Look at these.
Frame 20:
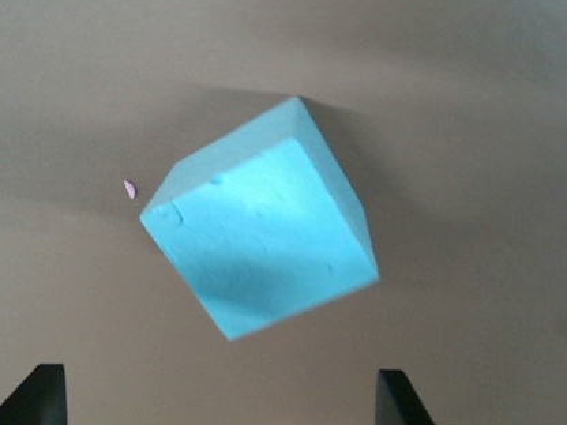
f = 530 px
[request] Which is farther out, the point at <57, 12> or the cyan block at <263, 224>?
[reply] The point at <57, 12>
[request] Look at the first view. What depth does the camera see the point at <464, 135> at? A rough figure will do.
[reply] Approx. 22 centimetres
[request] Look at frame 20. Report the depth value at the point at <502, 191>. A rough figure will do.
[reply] Approx. 23 centimetres
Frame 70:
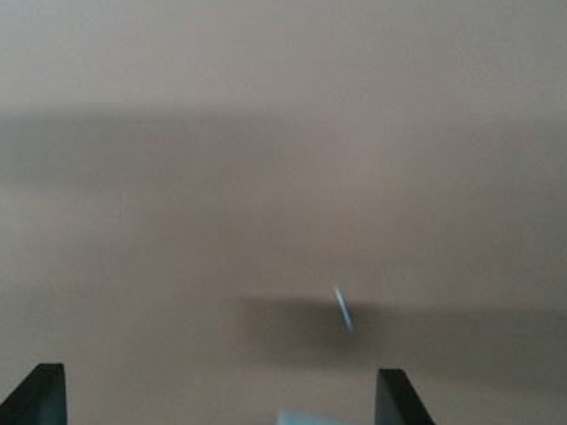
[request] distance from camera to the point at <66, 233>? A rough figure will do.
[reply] Approx. 22 centimetres
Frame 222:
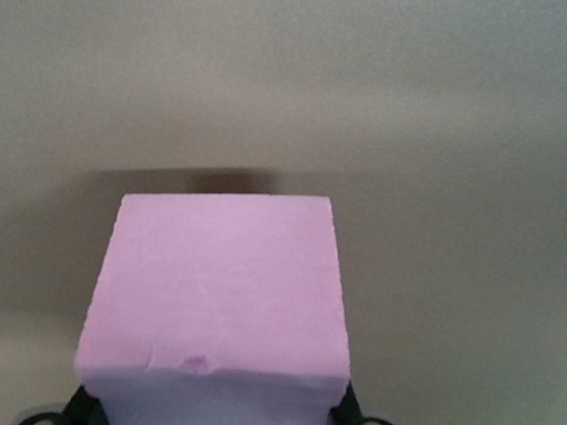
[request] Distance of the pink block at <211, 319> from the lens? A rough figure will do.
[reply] Approx. 13 centimetres
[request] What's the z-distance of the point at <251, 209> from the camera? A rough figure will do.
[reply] Approx. 15 centimetres
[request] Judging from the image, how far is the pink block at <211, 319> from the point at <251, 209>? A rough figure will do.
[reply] Approx. 4 centimetres
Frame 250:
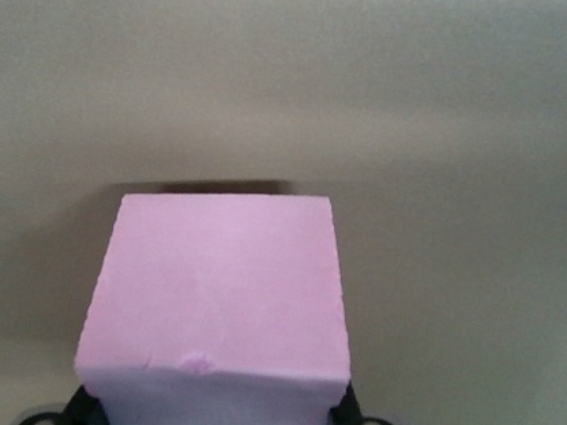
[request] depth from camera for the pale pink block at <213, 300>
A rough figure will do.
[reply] Approx. 13 centimetres
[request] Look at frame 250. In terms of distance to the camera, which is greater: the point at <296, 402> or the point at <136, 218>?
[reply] The point at <136, 218>
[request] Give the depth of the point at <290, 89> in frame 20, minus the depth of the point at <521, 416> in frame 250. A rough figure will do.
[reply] -4 centimetres
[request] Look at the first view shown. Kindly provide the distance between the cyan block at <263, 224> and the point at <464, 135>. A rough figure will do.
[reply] Approx. 10 centimetres
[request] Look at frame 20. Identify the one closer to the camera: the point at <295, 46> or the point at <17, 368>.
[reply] The point at <295, 46>
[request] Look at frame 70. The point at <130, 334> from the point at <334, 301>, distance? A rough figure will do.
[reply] Approx. 9 centimetres
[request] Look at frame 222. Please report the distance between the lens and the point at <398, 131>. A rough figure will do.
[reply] Approx. 19 centimetres
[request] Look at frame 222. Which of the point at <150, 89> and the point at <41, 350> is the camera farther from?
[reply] The point at <41, 350>
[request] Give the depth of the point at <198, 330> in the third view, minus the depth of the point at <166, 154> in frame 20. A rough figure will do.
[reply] -10 centimetres
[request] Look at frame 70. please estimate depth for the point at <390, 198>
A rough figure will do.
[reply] Approx. 20 centimetres
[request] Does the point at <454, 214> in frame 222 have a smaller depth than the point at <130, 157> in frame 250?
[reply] No
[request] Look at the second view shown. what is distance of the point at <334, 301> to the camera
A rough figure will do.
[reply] Approx. 22 centimetres
